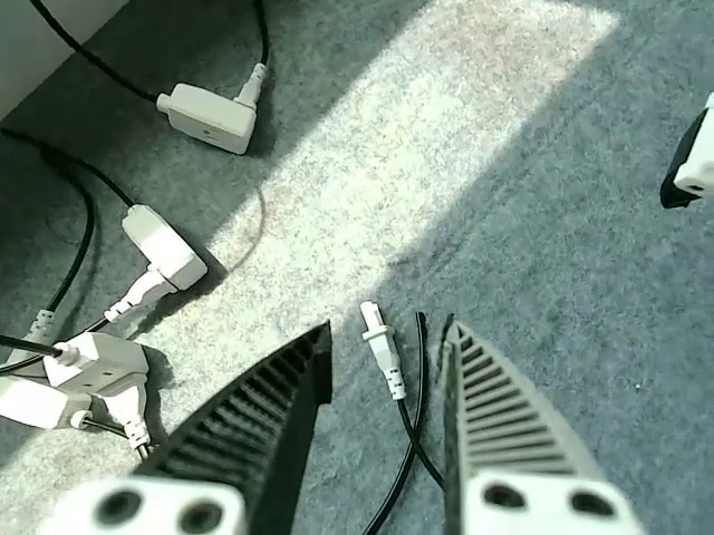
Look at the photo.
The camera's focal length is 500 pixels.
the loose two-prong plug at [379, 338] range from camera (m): 0.274
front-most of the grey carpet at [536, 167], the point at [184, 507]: point at [184, 507]
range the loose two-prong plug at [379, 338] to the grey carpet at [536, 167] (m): 0.137
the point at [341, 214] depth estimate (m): 0.304
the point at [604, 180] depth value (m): 0.291
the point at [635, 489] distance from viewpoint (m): 0.249
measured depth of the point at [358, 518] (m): 0.260
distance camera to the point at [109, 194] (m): 0.328
